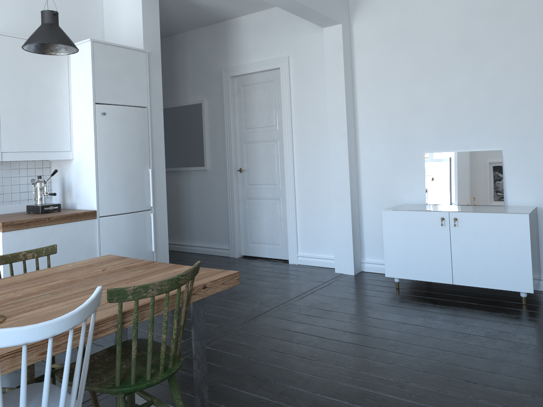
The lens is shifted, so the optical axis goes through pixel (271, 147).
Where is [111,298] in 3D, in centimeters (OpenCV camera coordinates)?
(-55, 52, 162)

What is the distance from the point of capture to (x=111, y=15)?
493 centimetres

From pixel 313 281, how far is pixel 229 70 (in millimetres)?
2884

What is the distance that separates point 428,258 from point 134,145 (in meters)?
2.84

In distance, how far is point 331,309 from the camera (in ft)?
12.5

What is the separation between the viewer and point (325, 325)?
11.4ft

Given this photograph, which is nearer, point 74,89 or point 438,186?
point 74,89

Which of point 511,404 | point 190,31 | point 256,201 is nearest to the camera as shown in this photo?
point 511,404

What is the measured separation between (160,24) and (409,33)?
3.24 m

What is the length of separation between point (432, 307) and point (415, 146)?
161 cm

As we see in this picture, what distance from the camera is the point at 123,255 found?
420 cm

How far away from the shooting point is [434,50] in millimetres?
4584

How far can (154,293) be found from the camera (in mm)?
1716

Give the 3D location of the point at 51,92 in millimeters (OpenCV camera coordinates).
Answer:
(-1925, -486, 4090)

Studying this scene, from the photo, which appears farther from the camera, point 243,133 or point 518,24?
point 243,133

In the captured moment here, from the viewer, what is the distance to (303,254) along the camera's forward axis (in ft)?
17.9

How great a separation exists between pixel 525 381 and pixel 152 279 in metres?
2.04

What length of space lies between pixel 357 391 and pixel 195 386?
34.6 inches

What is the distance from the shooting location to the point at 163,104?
685 centimetres

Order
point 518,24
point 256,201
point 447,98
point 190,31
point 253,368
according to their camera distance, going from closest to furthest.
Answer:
point 253,368 < point 518,24 < point 447,98 < point 256,201 < point 190,31

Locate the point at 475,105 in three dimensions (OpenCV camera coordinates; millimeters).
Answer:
(1908, -400, 4370)

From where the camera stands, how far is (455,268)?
3942 mm

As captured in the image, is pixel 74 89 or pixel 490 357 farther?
pixel 74 89
